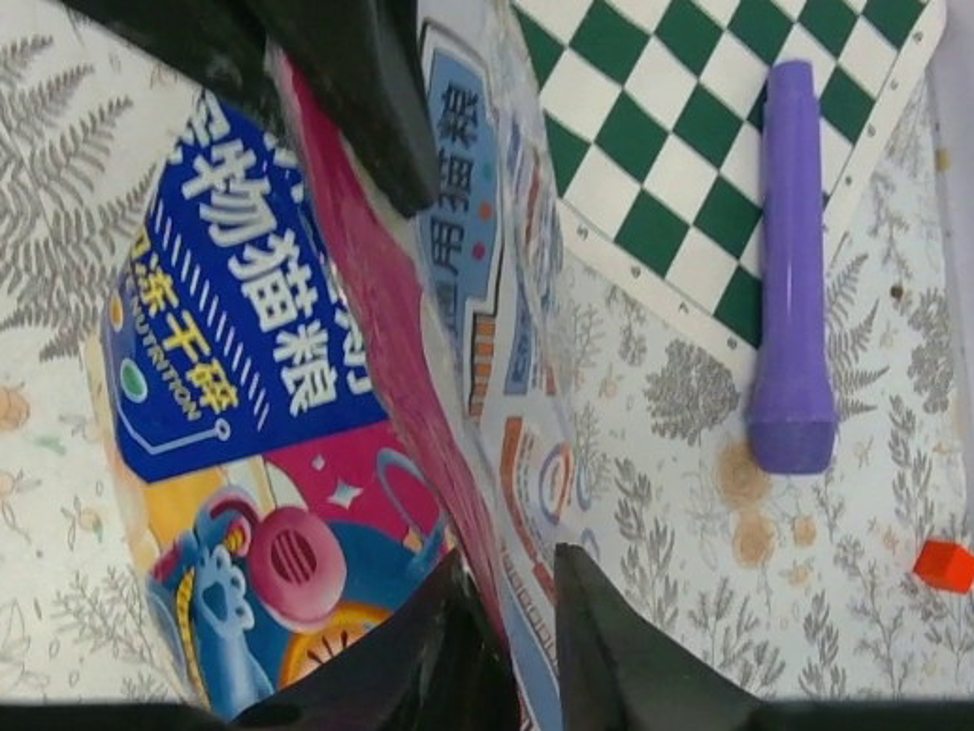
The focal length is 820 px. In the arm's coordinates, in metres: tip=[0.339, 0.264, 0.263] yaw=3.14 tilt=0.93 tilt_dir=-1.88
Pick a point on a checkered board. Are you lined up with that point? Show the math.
Checkered board: at (650, 66)
Where the gripper would land if lowered vertically: (321, 495)
Gap right in the picture: about 0.180 m
Gap up in the picture: about 0.233 m
Picture right, in the arm's axes = (cos(yaw), sin(yaw)) = (cos(3.14), sin(3.14)) = (-1.000, 0.002)
Picture up, in the arm's axes = (-sin(yaw), cos(yaw)) = (-0.002, -1.000)
Move = gap right * picture right + gap up * picture up = 0.180 * (-1.000, 0.002) + 0.233 * (-0.002, -1.000) = (-0.180, -0.233) m
New position = tip + move = (0.339, 0.264) + (-0.180, -0.233) = (0.159, 0.031) m
Length of the move = sqrt((-0.180)^2 + (-0.233)^2) = 0.294 m
Lined up (within 0.02 m)? 0.294 >= 0.02, so no
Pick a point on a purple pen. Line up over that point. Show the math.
Purple pen: at (788, 409)
Where the gripper would land if lowered vertically: (321, 495)
Gap right in the picture: about 0.245 m
Gap up in the picture: about 0.042 m
Picture right, in the arm's axes = (cos(yaw), sin(yaw)) = (cos(3.14), sin(3.14)) = (-1.000, 0.002)
Picture up, in the arm's axes = (-sin(yaw), cos(yaw)) = (-0.002, -1.000)
Move = gap right * picture right + gap up * picture up = 0.245 * (-1.000, 0.002) + 0.042 * (-0.002, -1.000) = (-0.245, -0.042) m
New position = tip + move = (0.339, 0.264) + (-0.245, -0.042) = (0.094, 0.222) m
Length of the move = sqrt((-0.245)^2 + (-0.042)^2) = 0.249 m
Lined up already (within 0.02 m)? 0.249 >= 0.02, so no
